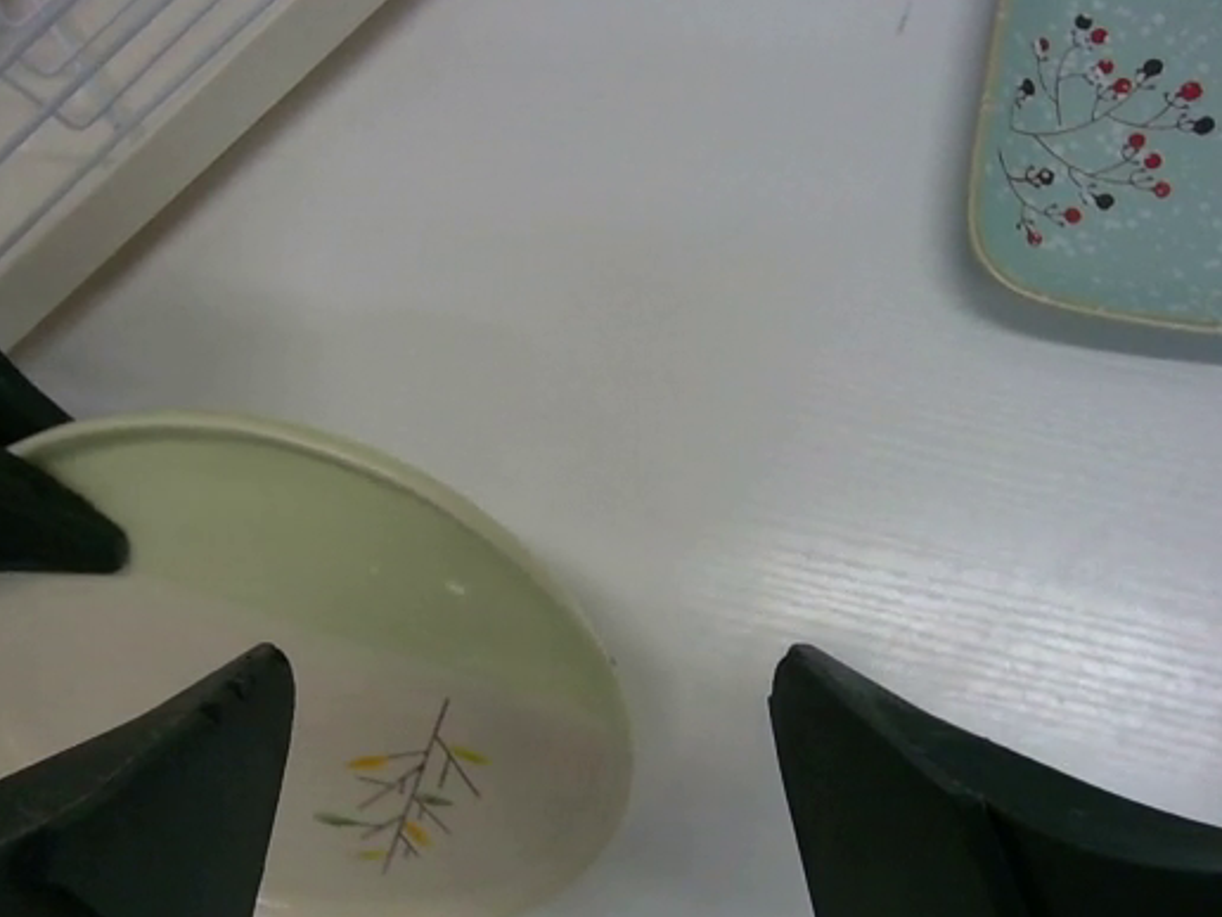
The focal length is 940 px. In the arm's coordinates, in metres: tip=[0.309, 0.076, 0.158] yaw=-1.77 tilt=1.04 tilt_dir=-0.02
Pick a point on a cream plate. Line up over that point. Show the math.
Cream plate: pixel (460, 761)
Going straight down, the gripper lands at: (685, 680)
Error right in the image ≈ -0.054 m
Error up in the image ≈ -0.022 m
Image right, in the arm's axes = (cos(yaw), sin(yaw)) = (cos(-1.77), sin(-1.77)) = (-0.198, -0.980)
Image up, in the arm's axes = (-sin(yaw), cos(yaw)) = (0.980, -0.198)
Move = error right * image right + error up * image up = -0.054 * (-0.198, -0.980) + (-0.022) * (0.980, -0.198) = (-0.011, 0.057) m
Target = tip + move = (0.309, 0.076) + (-0.011, 0.057) = (0.298, 0.133) m
Length of the move = sqrt((-0.011)^2 + 0.057^2) = 0.058 m
Already lined up (within 0.02 m)? 0.058 >= 0.02, so no
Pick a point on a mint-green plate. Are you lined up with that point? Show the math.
Mint-green plate: pixel (1133, 117)
Going straight down, the gripper lands at: (685, 680)
Error right in the image ≈ 0.148 m
Error up in the image ≈ 0.173 m
Image right, in the arm's axes = (cos(yaw), sin(yaw)) = (cos(-1.77), sin(-1.77)) = (-0.198, -0.980)
Image up, in the arm's axes = (-sin(yaw), cos(yaw)) = (0.980, -0.198)
Move = error right * image right + error up * image up = 0.148 * (-0.198, -0.980) + 0.173 * (0.980, -0.198) = (0.140, -0.179) m
Target = tip + move = (0.309, 0.076) + (0.140, -0.179) = (0.449, -0.103) m
Length of the move = sqrt(0.140^2 + (-0.179)^2) = 0.227 m
Lined up (within 0.02 m)? 0.227 >= 0.02, so no
